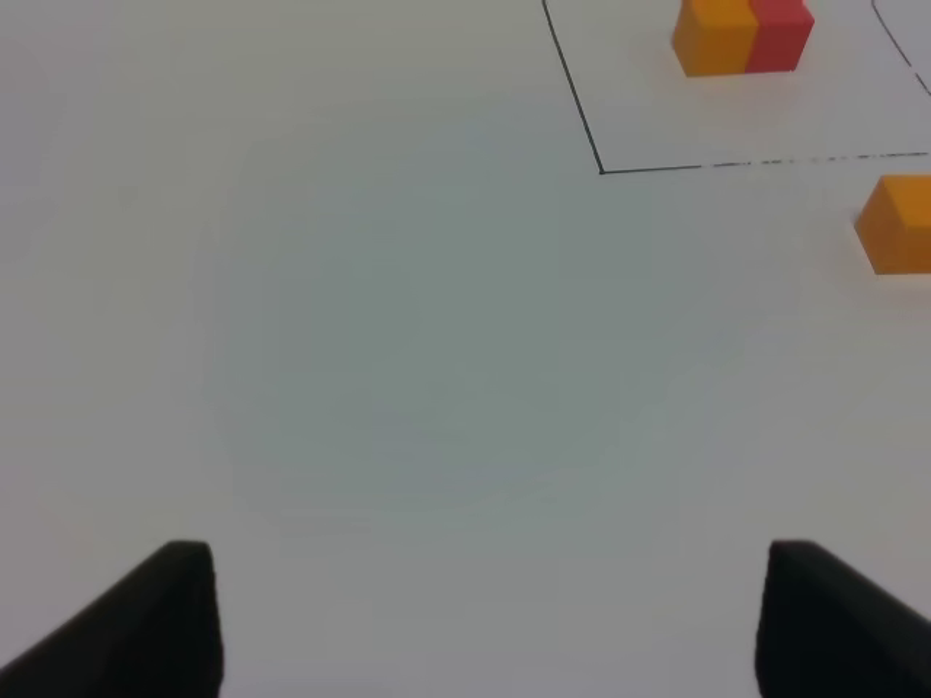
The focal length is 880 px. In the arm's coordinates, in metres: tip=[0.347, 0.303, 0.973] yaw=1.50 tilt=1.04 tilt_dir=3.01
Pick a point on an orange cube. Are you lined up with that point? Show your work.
Orange cube: pixel (893, 224)
Spot straight below the gripper: below the image
Offset right in the image ≈ 0.243 m
Offset up in the image ≈ 0.286 m
Image right, in the arm's axes = (cos(yaw), sin(yaw)) = (cos(1.50), sin(1.50)) = (0.071, 0.997)
Image up, in the arm's axes = (-sin(yaw), cos(yaw)) = (-0.997, 0.071)
Move = offset right · image right + offset up · image up = 0.243 · (0.071, 0.997) + 0.286 · (-0.997, 0.071) = (-0.268, 0.263) m
Target = tip + move = (0.347, 0.303) + (-0.268, 0.263) = (0.079, 0.566) m
Distance to move = √((-0.268)² + 0.263²) = 0.375 m
Lined up (within 0.02 m)? 0.375 ≥ 0.02, so no
